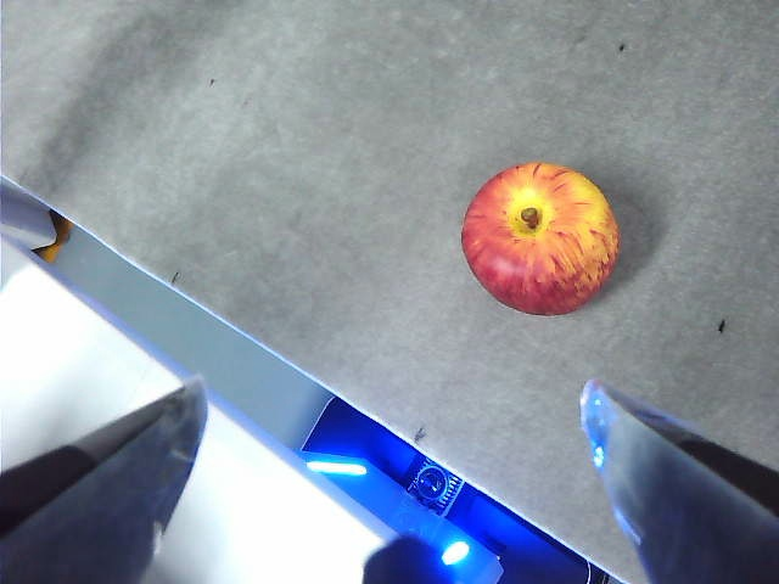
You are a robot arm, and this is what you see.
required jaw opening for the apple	73mm
